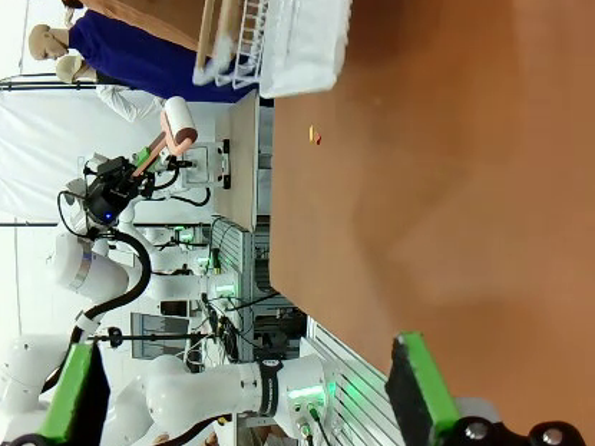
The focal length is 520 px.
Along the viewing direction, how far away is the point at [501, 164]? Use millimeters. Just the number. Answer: 489
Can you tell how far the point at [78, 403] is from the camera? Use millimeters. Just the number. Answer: 108
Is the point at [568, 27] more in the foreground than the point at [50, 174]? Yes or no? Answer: Yes.
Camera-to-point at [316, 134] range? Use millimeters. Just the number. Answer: 1067
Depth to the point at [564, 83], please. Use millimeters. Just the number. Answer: 397
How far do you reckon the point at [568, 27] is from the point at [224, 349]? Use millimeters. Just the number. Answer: 1890
